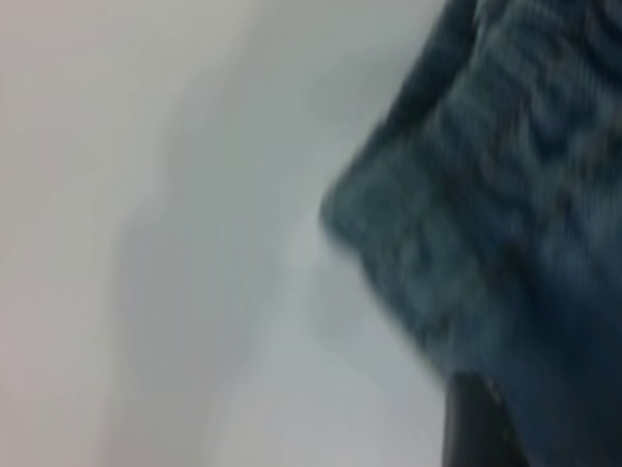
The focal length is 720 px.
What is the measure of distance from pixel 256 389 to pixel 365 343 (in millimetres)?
61

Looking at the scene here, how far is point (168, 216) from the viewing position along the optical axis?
331mm

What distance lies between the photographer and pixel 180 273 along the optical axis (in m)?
0.33

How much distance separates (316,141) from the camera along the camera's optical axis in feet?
0.91

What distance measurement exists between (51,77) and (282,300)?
185 millimetres

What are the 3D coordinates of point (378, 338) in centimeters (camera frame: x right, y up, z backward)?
(2.5, -3.9, -26.5)

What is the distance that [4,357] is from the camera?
42.1cm

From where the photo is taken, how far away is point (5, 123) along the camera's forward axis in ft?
1.33

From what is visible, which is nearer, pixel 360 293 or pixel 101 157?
pixel 360 293

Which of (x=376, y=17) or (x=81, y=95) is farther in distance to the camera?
(x=81, y=95)

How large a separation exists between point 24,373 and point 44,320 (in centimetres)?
3.8

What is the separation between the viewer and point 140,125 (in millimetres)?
339

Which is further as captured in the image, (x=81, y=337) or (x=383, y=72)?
(x=81, y=337)

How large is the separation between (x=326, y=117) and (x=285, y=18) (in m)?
0.04

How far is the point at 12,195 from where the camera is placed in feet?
1.33

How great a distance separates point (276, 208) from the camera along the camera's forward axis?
292mm

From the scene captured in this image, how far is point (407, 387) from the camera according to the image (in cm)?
25.8

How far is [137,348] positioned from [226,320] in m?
0.06

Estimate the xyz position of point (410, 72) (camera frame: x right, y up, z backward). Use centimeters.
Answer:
(3.5, 5.6, -24.8)

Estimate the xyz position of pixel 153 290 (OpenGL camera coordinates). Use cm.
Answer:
(-7.4, -2.7, -34.0)

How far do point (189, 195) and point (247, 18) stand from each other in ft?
0.27
